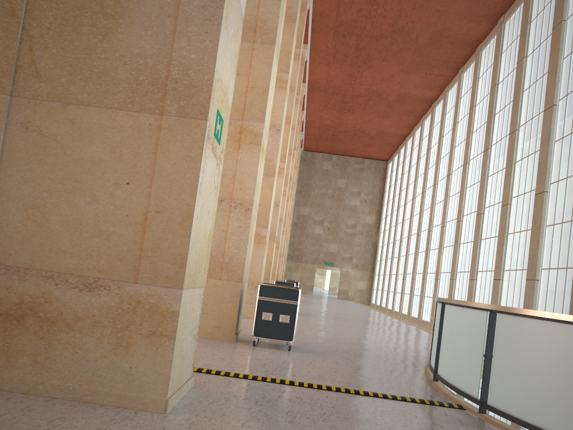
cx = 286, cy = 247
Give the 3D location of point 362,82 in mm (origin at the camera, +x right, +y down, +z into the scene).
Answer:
(5874, -12674, 38081)

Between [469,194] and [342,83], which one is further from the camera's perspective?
[342,83]

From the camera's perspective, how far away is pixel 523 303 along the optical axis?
65.6 feet

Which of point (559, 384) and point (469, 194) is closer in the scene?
point (559, 384)

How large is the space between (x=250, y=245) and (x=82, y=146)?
299 inches

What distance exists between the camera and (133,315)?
5.88 m

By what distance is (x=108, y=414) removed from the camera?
18.0 ft

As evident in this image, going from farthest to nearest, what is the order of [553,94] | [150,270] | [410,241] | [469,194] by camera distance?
[410,241]
[469,194]
[553,94]
[150,270]

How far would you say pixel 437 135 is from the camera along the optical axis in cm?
3811

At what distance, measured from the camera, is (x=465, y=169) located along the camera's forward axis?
29.8 meters

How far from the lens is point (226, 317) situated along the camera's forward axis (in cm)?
1243

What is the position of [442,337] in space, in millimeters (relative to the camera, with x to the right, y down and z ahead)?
(3209, 1842, 10159)

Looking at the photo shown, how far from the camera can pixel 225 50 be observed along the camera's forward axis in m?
6.54

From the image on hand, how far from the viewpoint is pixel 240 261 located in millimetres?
12504

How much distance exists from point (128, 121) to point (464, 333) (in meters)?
6.61

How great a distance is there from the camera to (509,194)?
74.9ft

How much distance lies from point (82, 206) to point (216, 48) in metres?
2.53

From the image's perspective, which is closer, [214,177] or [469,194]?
[214,177]

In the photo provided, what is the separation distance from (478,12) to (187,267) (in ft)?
89.2

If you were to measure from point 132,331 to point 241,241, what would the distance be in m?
6.80

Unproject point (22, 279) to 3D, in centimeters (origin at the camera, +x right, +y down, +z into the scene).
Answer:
(-316, 38, 593)

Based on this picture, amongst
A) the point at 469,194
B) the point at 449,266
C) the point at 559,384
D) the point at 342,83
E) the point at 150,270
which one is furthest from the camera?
the point at 342,83

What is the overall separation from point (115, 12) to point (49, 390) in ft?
15.3
